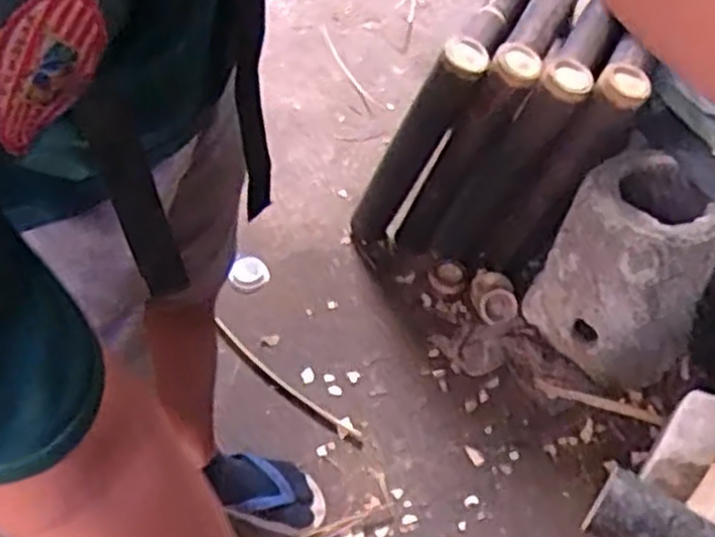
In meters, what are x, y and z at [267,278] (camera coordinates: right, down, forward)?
(-0.179, 0.019, 1.598)

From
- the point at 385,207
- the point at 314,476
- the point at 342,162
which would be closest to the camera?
the point at 314,476

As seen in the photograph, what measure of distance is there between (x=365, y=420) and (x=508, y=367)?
27.4 cm

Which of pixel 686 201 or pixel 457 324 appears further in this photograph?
pixel 457 324

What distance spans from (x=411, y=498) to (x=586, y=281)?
45.0 cm

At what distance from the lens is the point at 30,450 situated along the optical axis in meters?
0.339

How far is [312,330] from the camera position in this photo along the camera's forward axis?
151.6 centimetres

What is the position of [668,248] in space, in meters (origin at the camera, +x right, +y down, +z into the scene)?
(0.456, -0.029, 1.202)

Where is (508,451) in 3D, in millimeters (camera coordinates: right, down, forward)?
(254, 308, 1363)

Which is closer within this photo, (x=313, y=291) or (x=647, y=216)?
(x=647, y=216)

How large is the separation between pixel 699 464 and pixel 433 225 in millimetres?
657

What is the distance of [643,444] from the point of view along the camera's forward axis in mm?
1395

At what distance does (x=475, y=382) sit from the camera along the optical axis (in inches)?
56.73

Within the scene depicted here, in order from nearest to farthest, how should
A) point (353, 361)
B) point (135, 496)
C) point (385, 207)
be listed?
1. point (135, 496)
2. point (353, 361)
3. point (385, 207)

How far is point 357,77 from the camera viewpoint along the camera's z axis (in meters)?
2.016

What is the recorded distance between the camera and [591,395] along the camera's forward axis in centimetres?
141.2

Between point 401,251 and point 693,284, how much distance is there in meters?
0.573

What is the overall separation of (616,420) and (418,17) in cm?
125.0

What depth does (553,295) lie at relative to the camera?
138.6 centimetres

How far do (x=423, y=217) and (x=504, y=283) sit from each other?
20.5 centimetres

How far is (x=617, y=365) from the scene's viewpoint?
1441mm

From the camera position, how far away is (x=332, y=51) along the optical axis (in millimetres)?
2047

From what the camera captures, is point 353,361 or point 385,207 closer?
point 353,361
